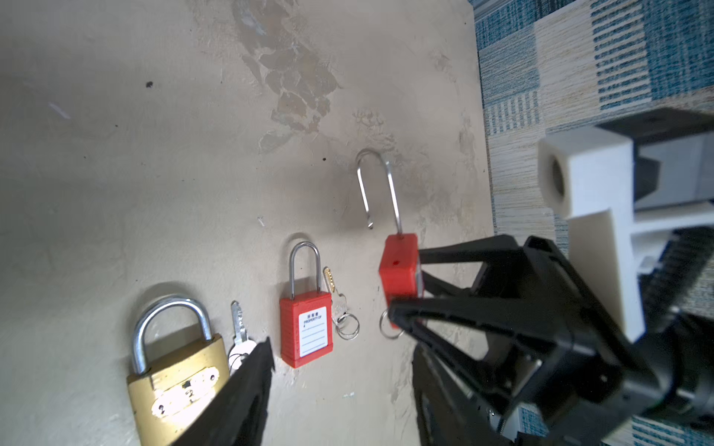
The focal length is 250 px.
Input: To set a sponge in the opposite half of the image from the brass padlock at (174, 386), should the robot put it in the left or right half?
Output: Right.
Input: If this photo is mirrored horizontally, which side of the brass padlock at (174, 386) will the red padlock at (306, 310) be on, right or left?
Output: Left.
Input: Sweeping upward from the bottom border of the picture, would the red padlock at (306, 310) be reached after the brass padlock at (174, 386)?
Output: Yes.
